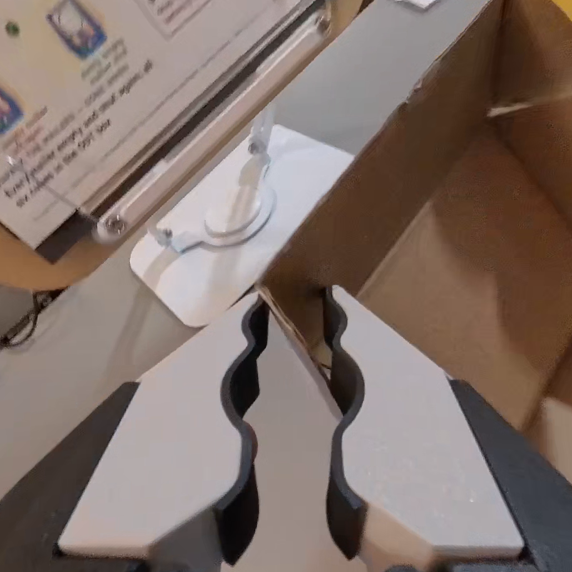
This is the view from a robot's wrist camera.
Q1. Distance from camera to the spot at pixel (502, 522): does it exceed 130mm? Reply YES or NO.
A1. NO

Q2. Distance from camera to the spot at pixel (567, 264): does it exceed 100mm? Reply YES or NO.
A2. YES

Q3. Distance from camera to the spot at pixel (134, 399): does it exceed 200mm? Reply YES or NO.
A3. NO

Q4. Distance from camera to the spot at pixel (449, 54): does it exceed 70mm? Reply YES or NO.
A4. YES

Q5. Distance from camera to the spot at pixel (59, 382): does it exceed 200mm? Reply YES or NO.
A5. YES

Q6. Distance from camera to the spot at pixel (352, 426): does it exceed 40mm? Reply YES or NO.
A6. YES

